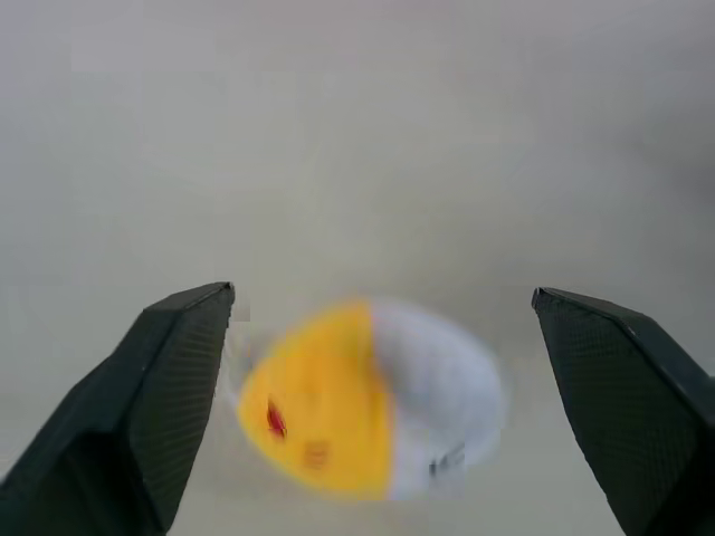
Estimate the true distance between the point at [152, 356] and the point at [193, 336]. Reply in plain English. Straight line: 1.4 centimeters.
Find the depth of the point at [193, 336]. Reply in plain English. Its depth is about 7.9 centimeters.
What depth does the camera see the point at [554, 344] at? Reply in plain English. Looks like 9.6 centimeters.
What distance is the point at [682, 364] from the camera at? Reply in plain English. It's roughly 6.4 centimeters from the lens.
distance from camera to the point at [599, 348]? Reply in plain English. 7.8 centimeters from the camera.
